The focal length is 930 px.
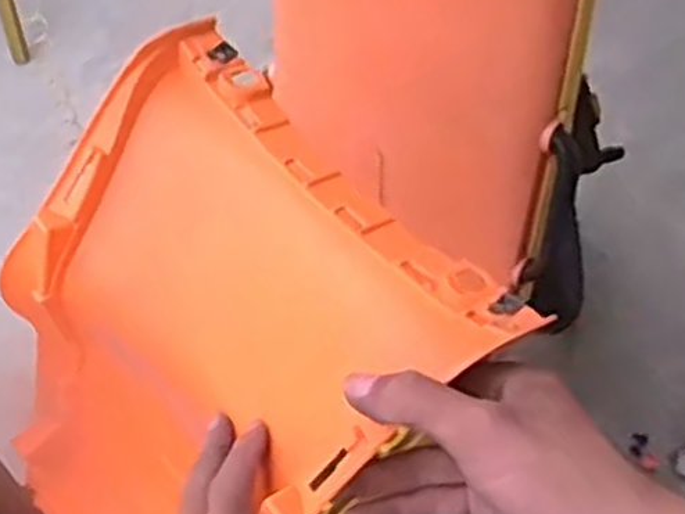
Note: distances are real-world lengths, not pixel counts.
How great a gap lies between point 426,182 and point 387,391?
1.667 ft

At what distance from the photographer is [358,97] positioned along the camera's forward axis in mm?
872

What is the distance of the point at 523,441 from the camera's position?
352 millimetres

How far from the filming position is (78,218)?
49.6 centimetres

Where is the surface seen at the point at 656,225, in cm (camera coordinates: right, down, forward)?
(42.9, -4.0, 139.0)

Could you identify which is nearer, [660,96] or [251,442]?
[251,442]

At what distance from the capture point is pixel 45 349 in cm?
57.7

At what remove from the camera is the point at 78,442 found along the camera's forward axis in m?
0.59

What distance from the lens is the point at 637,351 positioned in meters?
1.28

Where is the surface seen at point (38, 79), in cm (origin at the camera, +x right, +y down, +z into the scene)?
(-50.1, -29.4, 151.9)

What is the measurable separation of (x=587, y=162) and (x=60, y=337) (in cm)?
78.9

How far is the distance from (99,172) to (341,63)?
411 mm

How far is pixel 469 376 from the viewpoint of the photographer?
1.304ft

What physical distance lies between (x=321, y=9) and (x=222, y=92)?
0.38 m

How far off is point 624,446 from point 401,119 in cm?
54.7

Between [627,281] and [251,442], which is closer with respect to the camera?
[251,442]

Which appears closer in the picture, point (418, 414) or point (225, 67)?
point (418, 414)

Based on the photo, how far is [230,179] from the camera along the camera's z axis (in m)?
0.49

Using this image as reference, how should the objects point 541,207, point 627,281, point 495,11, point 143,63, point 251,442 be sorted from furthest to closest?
1. point 627,281
2. point 541,207
3. point 495,11
4. point 143,63
5. point 251,442

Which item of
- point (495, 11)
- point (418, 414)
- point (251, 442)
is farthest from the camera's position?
point (495, 11)

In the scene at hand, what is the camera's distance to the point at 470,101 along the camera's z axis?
80.5 centimetres

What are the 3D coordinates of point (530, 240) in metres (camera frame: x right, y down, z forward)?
(0.159, -0.012, 0.849)

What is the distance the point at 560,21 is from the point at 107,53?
0.94 m
